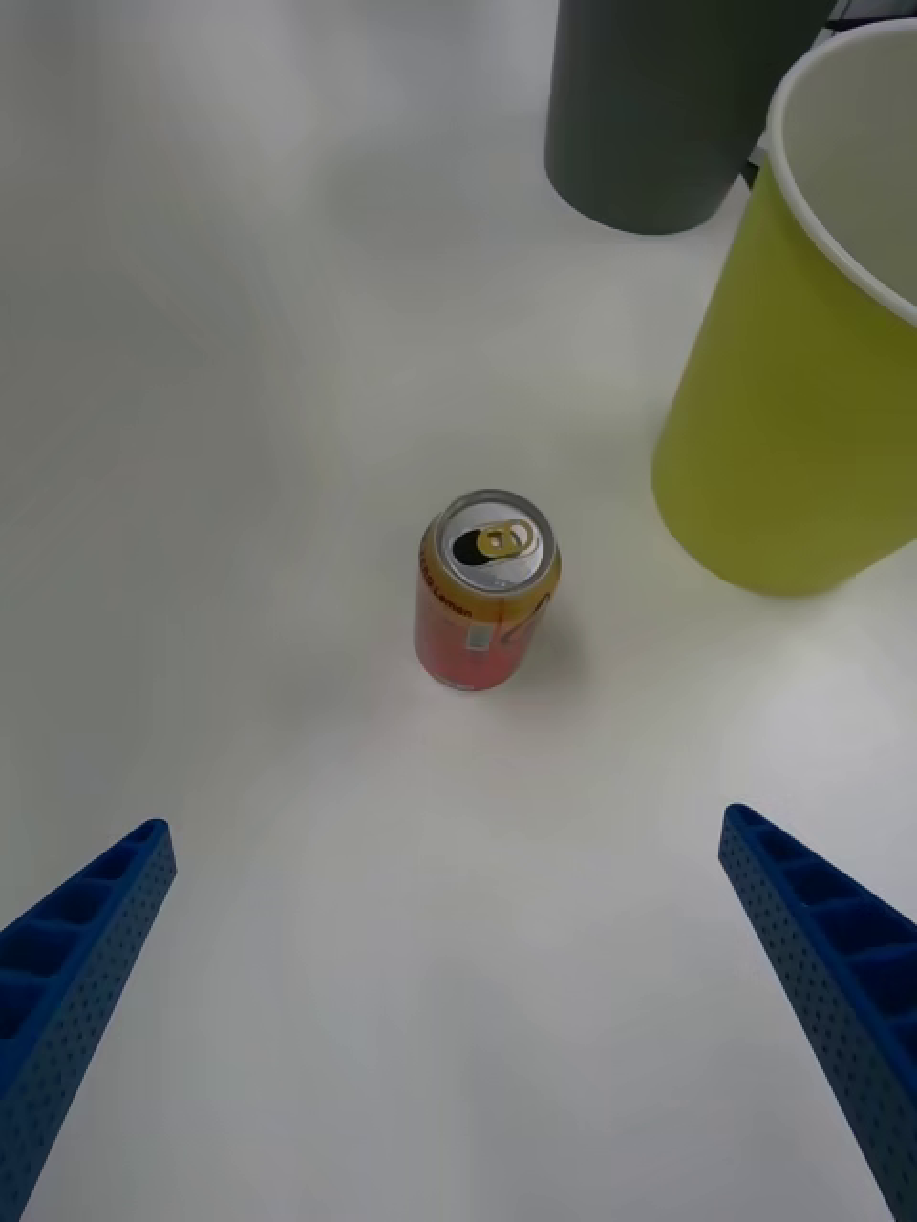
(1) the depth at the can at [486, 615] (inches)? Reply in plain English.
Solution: The camera is separated from the can at [486, 615] by 13.1 inches.
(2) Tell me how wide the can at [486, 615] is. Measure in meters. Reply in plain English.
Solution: The estimated width of the can at [486, 615] is 0.062 meters.
